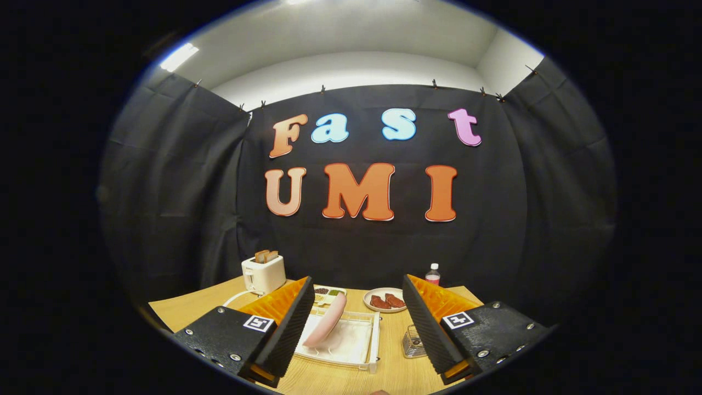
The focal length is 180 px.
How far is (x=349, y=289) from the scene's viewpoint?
2.370 ft

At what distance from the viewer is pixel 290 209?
88.3 centimetres

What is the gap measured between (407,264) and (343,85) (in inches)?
54.67

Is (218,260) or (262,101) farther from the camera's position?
(262,101)

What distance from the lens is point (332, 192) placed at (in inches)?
33.25

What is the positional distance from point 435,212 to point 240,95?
211.6 cm

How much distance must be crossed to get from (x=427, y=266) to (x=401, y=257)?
0.136 meters

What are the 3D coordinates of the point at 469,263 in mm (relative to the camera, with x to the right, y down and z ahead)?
(540, 321, 697)

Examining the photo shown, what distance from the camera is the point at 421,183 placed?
2.528 feet

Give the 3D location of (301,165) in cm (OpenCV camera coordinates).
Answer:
(-28.8, -23.4, 89.6)

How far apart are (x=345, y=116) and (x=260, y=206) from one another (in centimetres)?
75.6

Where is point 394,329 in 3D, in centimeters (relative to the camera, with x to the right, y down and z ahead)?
(11.3, 43.4, 40.6)

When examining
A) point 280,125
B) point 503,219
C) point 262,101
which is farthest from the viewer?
point 262,101

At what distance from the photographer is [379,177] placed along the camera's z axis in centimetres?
80.7

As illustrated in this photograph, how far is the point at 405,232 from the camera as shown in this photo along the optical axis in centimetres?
76.8

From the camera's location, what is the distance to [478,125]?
736mm

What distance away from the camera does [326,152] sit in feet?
2.874

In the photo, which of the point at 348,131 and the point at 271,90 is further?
the point at 271,90

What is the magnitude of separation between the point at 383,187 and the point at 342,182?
192 mm

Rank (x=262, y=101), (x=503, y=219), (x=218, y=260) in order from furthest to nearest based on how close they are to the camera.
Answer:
(x=262, y=101) > (x=218, y=260) > (x=503, y=219)

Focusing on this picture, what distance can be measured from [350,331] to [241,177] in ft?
3.645

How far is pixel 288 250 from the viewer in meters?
0.867

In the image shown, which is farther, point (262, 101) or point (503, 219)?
point (262, 101)
